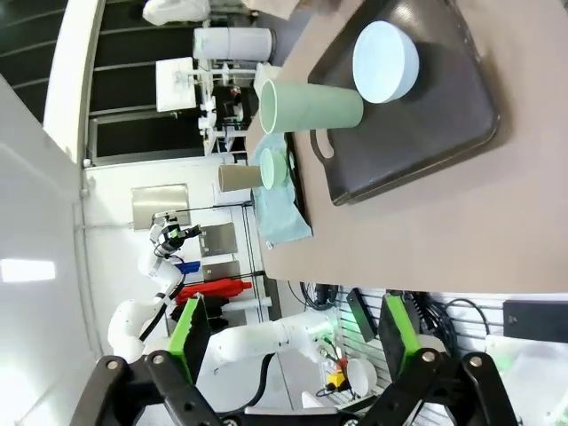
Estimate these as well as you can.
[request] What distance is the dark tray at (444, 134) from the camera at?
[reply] The depth of the dark tray at (444, 134) is 1.2 feet.
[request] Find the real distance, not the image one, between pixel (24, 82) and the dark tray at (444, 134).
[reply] Pixel (24, 82) and the dark tray at (444, 134) are 15.6 feet apart.
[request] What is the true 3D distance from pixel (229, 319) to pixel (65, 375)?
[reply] The estimated distance from pixel (65, 375) to pixel (229, 319) is 7.3 feet.
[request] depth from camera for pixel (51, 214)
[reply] The camera sees pixel (51, 214) at a depth of 8.8 feet.
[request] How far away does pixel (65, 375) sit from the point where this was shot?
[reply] The camera is separated from pixel (65, 375) by 7.5 feet.
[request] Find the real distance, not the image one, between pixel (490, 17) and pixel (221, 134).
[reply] Between pixel (490, 17) and pixel (221, 134), the distance is 10.6 feet.
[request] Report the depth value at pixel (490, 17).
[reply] From where the picture was taken, pixel (490, 17) is about 0.8 feet away.
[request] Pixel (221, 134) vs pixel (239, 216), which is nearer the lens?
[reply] Of the two, pixel (221, 134) and pixel (239, 216), the one nearest the camera is pixel (221, 134).
